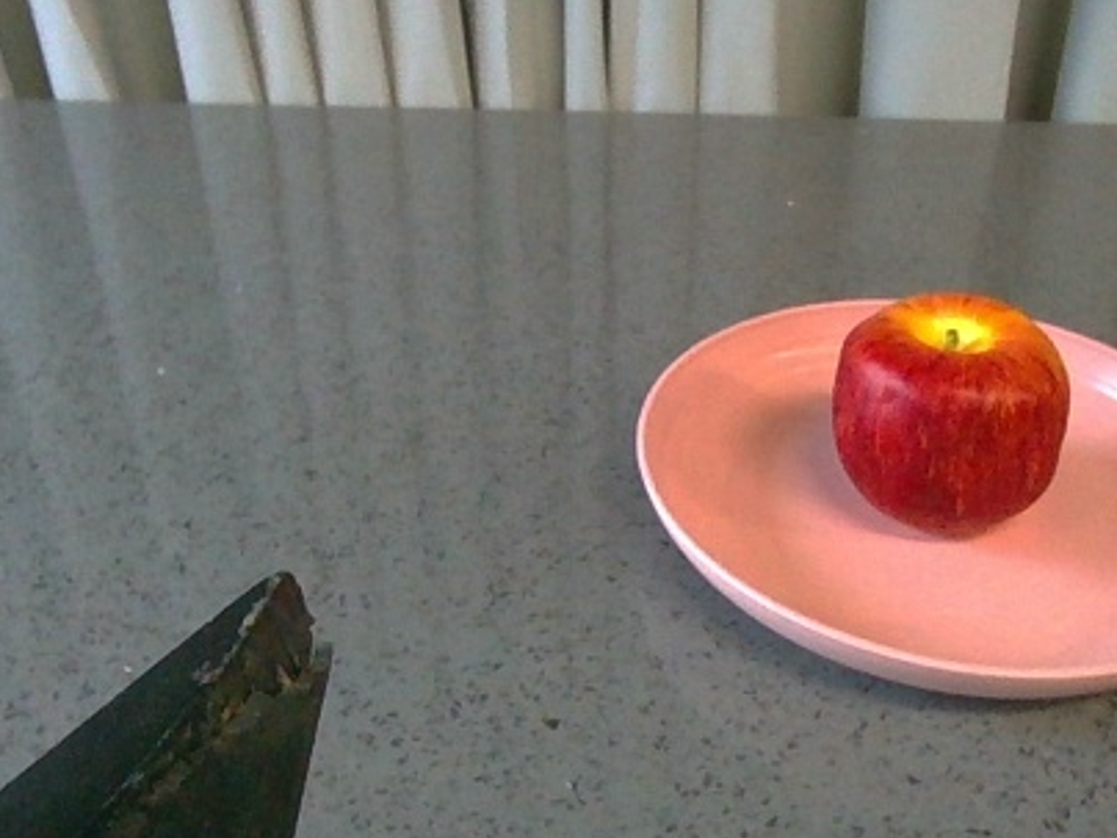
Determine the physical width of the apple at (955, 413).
about 2.7 in
